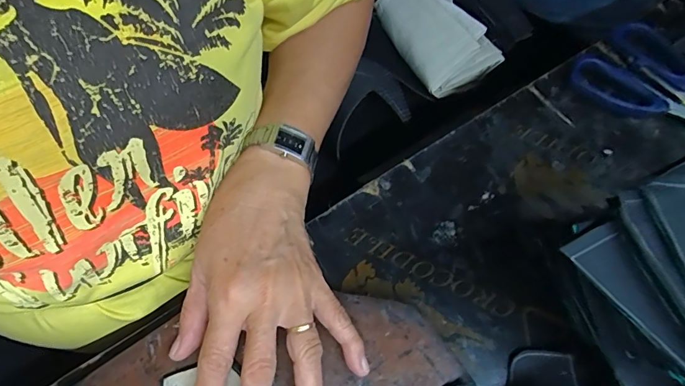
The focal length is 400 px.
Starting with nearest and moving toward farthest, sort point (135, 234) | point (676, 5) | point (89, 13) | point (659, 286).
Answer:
point (89, 13)
point (659, 286)
point (135, 234)
point (676, 5)

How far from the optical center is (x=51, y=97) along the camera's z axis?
17.4 cm

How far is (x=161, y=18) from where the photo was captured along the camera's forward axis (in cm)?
18.9

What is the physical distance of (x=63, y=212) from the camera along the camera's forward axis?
0.198 m

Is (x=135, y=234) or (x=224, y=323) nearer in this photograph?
(x=224, y=323)

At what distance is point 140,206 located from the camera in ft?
0.755

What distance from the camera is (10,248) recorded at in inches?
7.49

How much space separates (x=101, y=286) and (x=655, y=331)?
0.316 meters

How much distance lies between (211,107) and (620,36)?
0.367 m

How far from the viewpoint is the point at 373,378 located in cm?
25.1

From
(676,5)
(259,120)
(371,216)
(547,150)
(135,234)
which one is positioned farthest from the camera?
(676,5)

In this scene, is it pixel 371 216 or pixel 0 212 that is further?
pixel 371 216

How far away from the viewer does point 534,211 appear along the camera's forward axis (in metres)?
0.329

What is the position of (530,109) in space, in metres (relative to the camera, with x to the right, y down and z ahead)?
(0.159, -0.070, 0.372)

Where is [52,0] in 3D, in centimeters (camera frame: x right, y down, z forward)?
(-12.2, -8.0, 16.1)

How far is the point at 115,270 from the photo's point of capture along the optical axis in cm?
25.8

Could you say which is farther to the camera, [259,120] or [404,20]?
[404,20]

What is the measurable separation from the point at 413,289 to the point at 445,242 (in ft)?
0.147

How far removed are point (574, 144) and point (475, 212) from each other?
0.354ft

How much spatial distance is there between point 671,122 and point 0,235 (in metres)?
0.476

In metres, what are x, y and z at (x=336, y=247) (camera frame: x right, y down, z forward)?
(-0.006, 0.042, 0.306)

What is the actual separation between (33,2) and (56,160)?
68mm

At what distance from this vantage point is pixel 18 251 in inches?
7.65
